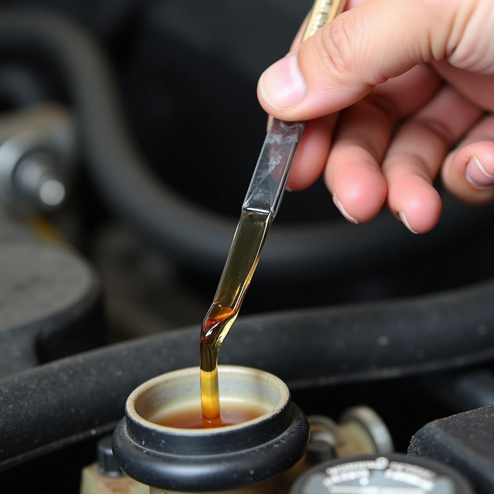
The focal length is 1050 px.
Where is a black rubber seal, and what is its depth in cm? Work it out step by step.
Location: (208, 463)
Opposite edges: (116, 461), (306, 445)
Size in the image = sqrt((306 - 116)^2 + (461 - 445)^2) = 191 px
Real size: about 5.2 cm
Distance from the camera = focal length * real size / size in the image = 1050 * 5.2 / 191 = 28.6 cm
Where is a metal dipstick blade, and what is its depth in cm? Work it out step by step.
Location: (273, 166)
Opposite edges: (258, 210), (289, 122)
Size in the image = sqrt((289 - 258)^2 + (210 - 122)^2) = 93 px
Real size: about 3.3 cm
Distance from the camera = focal length * real size / size in the image = 1050 * 3.3 / 93 = 37.3 cm
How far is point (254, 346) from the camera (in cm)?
38.4
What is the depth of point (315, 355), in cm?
38.8
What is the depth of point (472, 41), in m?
0.36
